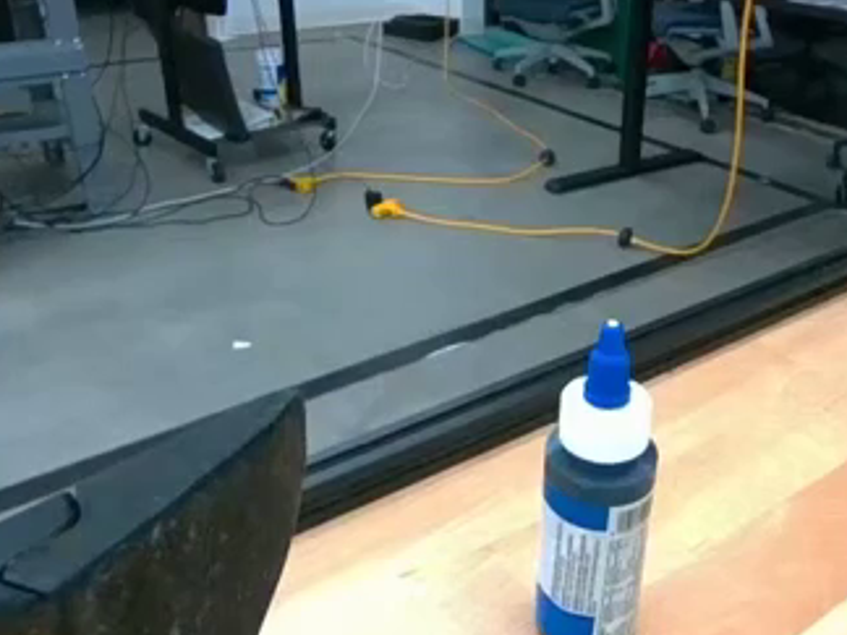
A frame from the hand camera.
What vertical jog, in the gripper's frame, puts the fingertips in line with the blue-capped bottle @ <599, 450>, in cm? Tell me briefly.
Move the gripper 7.2 cm down.
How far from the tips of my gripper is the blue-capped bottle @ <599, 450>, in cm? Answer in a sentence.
Distance from the claw tips to the blue-capped bottle @ <599, 450> is estimated at 13.8 cm.
